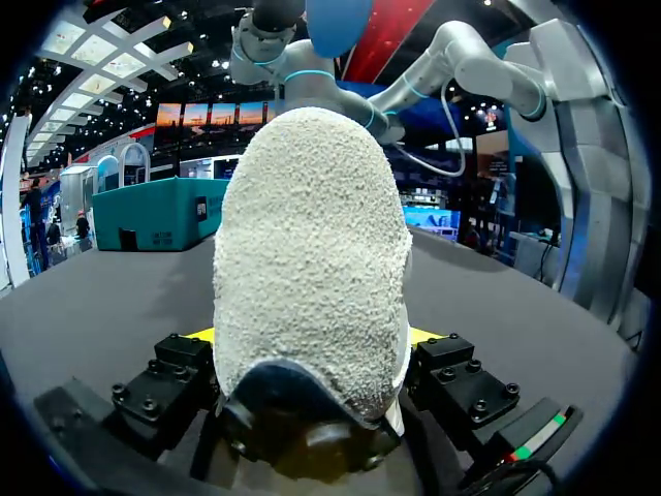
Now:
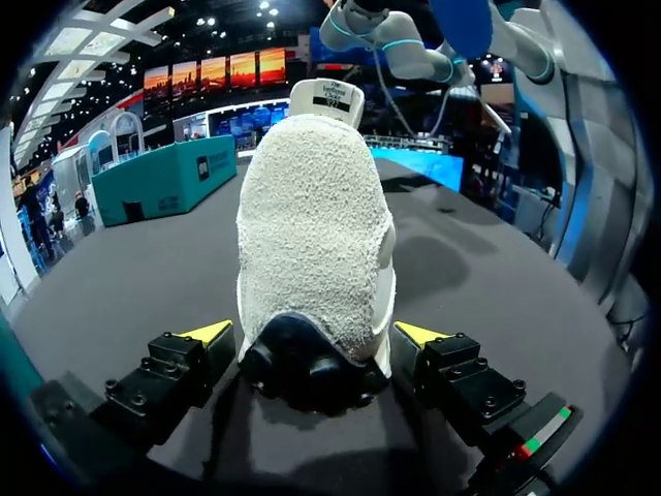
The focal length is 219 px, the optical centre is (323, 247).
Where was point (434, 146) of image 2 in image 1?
[431, 201]
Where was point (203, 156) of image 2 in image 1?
[203, 196]
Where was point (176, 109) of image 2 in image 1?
[184, 150]
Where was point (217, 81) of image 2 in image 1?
[225, 127]
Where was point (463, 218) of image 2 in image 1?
[463, 266]
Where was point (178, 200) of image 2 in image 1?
[172, 237]
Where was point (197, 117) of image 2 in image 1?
[203, 162]
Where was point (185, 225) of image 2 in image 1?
[176, 262]
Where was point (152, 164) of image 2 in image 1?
[151, 194]
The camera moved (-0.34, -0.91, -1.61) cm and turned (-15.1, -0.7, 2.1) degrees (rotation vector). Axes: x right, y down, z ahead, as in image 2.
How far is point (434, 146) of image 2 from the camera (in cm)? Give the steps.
In image 1: (431, 201)
Lens distortion: too large to triangulate
Depth by eye ≈ 235.8 cm
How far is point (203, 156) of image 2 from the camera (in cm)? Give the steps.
In image 1: (203, 196)
Lens distortion: too large to triangulate
Depth by eye ≈ 42.0 cm
